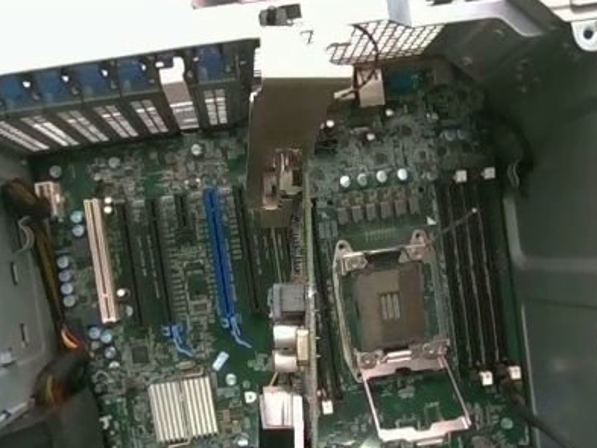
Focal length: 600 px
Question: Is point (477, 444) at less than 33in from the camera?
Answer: Yes.

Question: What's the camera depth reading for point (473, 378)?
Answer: 16.8in.

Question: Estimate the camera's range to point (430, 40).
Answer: 15.0in.

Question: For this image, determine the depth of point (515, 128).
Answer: 16.4in.

